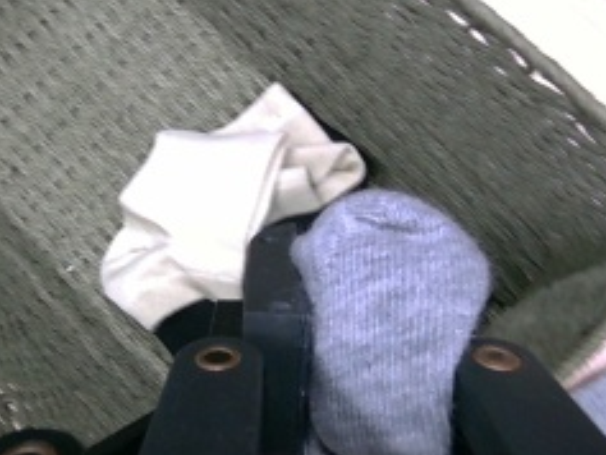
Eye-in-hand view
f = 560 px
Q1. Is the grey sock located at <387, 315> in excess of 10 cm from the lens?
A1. No

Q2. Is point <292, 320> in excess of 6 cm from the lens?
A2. Yes

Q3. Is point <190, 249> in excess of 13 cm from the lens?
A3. Yes

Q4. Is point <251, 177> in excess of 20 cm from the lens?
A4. Yes

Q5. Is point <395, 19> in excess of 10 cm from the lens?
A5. Yes

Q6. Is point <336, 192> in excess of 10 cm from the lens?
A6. Yes

